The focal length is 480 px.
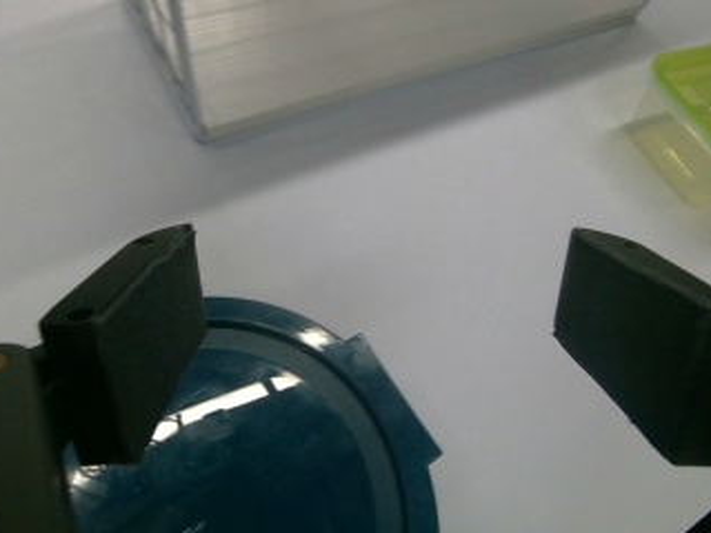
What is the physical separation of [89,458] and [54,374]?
0.051 ft

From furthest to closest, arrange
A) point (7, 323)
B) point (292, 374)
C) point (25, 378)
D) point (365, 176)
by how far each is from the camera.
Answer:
1. point (365, 176)
2. point (7, 323)
3. point (292, 374)
4. point (25, 378)

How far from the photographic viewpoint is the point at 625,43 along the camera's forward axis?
40.7 centimetres

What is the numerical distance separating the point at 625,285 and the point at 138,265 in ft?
0.287

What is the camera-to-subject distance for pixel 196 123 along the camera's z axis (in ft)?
0.929

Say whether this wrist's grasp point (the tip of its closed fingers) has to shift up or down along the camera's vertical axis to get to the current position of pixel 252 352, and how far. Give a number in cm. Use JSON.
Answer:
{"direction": "down", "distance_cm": 2.4}

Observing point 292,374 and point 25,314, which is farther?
point 25,314

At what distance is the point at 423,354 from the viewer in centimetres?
24.6

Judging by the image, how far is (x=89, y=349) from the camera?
6.9 centimetres

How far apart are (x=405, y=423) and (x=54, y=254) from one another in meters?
0.195

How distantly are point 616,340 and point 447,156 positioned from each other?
0.244 metres

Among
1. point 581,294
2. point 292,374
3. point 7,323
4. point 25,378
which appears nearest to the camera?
point 25,378

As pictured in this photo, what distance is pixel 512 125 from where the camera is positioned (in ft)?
1.119

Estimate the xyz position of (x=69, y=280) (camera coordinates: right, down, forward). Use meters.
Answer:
(-0.141, 0.007, 0.234)

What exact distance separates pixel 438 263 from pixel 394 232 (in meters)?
0.031

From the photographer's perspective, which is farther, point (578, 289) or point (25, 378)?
point (578, 289)

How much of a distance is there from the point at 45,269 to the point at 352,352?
168 mm

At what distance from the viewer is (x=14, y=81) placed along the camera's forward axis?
0.292 meters

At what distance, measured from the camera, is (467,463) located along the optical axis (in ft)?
0.731

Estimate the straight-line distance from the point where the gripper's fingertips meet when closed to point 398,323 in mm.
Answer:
143

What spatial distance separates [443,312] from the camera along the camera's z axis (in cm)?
26.0

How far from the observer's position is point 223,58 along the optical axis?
31.0 centimetres

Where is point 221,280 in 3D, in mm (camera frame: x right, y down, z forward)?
(-70, 7, 248)

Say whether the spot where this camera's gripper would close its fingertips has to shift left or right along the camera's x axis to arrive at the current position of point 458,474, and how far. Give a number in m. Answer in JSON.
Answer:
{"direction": "right", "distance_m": 0.038}

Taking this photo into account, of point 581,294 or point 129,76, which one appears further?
point 129,76

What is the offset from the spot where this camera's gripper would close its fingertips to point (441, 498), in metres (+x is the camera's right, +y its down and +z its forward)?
(0.029, 0.096, 0.100)

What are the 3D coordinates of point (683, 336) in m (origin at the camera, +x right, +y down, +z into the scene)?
(0.052, 0.011, 0.076)
